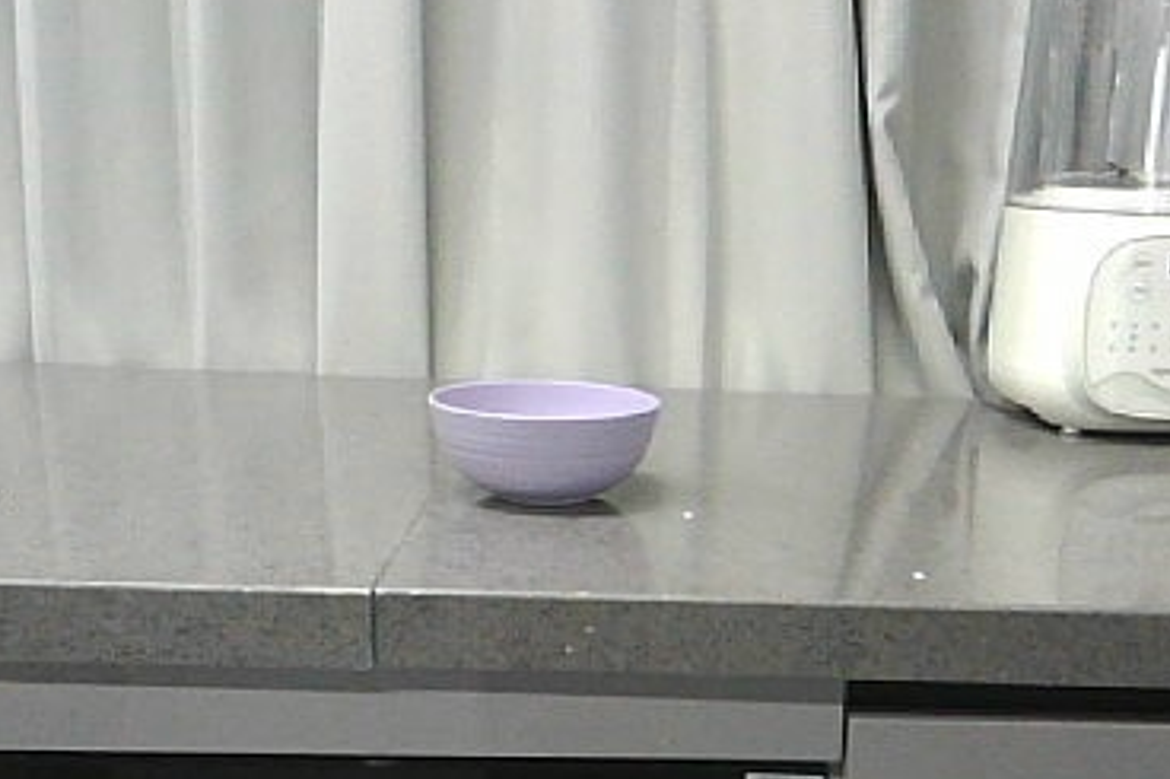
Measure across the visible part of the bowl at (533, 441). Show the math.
Real span ≈ 11.7 cm
Edge pixels: (440, 441), (650, 441)
Span in pixels = 650 − 440 = 210 px
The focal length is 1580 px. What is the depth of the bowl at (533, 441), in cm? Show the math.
Distance = focal length × real span / span in pixels = 1580 × 11.7 / 210 = 88.0 cm
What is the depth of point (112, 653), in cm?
73.4
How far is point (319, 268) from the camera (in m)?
1.314
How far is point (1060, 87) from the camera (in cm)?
125.9
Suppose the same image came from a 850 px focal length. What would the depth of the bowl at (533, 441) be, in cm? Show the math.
Distance = focal length × real span / span in pixels = 850 × 11.7 / 210 = 47.4 cm
